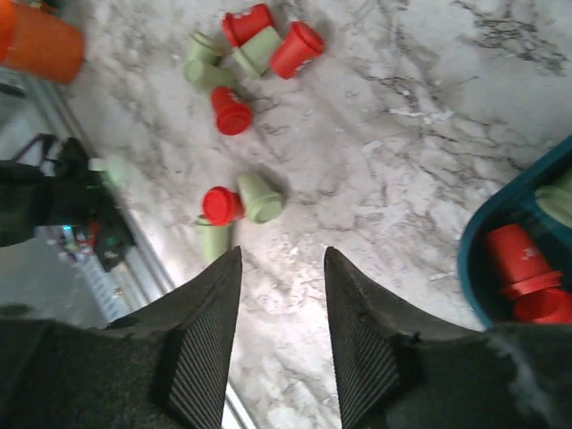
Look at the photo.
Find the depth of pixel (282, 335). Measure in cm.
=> Looks like 33.2 cm.
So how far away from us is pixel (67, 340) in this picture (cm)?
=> It's roughly 3.7 cm from the lens.
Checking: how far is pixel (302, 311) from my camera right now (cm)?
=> It's 32.2 cm away.
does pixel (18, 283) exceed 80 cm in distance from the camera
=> Nope
